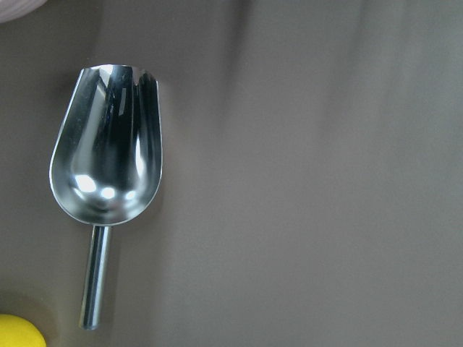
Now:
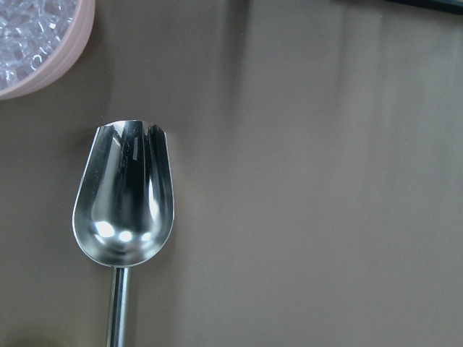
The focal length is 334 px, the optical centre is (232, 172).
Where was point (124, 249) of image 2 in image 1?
[106, 206]
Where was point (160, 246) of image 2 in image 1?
[145, 205]
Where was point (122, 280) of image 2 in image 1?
[102, 239]
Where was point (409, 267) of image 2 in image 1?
[407, 248]
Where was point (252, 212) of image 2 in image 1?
[248, 178]
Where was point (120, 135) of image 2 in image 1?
[106, 81]
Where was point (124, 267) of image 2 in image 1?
[105, 225]
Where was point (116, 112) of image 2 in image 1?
[105, 54]
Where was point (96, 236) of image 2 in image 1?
[76, 190]
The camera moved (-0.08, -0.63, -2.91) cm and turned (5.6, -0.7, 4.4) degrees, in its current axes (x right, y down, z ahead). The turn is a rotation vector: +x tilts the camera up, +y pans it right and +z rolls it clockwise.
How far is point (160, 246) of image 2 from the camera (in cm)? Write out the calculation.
Match in image 1: (145, 205)
Lens distortion: small
With the camera's turn undone = (145, 205) rotated by (-5.6, 0.7, -4.4) degrees = (152, 245)
Shift in x = 152 - 160 = -8 px, too small to triangulate
Depth by eye ~ 32.6 cm
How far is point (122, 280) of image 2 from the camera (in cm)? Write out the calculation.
Match in image 1: (102, 239)
Lens distortion: small
With the camera's turn undone = (102, 239) rotated by (-5.6, 0.7, -4.4) degrees = (110, 283)
Shift in x = 110 - 122 = -12 px
Pixels from centre = 110 - 232 = -122 px
Depth = (focal length * move right - pixels from centre * move ahead) / shift = (334 * (-0.08) - (-122) * (-2.91)) / (-12) = (-26.72 - 355.02) / (-12) = -381.74 / (-12) = 31.8 cm
